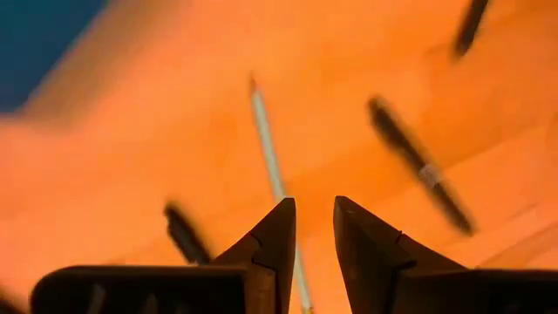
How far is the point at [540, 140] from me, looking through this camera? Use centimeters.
24.5 centimeters
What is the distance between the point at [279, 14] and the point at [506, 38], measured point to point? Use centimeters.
18.7 centimeters
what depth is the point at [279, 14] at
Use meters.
0.184 meters
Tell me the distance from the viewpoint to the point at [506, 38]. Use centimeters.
22.4 centimeters
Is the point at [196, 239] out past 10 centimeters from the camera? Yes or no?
yes
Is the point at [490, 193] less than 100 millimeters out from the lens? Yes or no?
no
